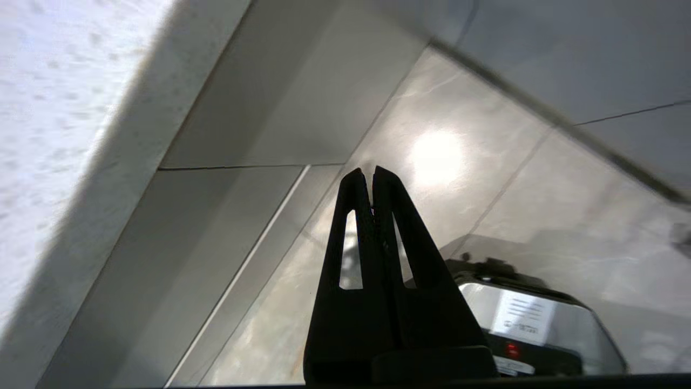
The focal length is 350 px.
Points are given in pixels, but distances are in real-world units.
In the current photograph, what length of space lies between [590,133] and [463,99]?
0.305 m

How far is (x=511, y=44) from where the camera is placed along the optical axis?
1.806 ft

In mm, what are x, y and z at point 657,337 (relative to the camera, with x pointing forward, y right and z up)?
(898, 806, -359)

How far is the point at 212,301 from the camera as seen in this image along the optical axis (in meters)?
0.581

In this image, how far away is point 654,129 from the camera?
0.540m

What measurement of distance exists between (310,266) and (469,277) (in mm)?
461

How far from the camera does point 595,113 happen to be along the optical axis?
0.602m

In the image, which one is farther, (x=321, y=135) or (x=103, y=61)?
(x=321, y=135)

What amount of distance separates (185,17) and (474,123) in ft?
2.800

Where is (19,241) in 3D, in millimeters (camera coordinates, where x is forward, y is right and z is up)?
(168, -156, -20)

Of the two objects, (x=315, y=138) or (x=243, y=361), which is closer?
(x=315, y=138)

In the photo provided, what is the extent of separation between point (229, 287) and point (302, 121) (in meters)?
0.355

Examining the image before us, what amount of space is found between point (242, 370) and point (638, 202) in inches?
48.42

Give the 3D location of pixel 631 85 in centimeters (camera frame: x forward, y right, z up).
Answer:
(47.4, 39.1, 15.4)

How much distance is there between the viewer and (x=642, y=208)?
863 mm

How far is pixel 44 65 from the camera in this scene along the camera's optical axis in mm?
161

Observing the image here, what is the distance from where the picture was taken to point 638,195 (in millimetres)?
861

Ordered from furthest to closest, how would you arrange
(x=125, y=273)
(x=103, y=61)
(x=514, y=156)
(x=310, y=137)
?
1. (x=514, y=156)
2. (x=310, y=137)
3. (x=125, y=273)
4. (x=103, y=61)

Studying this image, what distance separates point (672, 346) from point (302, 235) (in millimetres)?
1013

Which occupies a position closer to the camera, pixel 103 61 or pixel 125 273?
pixel 103 61

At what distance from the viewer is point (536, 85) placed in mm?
630

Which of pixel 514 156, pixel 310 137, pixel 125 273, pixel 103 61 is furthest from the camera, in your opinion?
pixel 514 156

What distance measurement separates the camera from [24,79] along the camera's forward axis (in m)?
0.164
